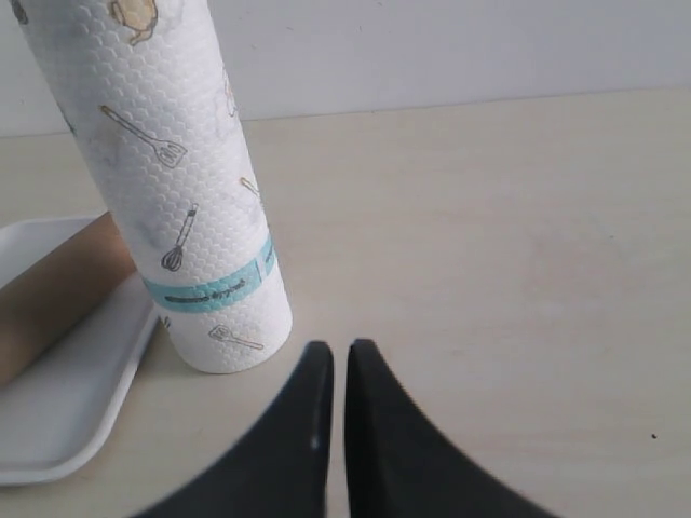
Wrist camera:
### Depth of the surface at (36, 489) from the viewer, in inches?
Somewhere near 11.5in.

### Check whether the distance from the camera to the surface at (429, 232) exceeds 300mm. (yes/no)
Yes.

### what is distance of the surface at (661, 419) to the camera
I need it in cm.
Around 28.9cm.

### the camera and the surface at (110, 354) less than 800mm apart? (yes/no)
Yes.

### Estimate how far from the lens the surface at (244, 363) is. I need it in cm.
That's 34.2cm.

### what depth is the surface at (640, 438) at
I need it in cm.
The camera is 28.1cm from the surface at (640, 438).

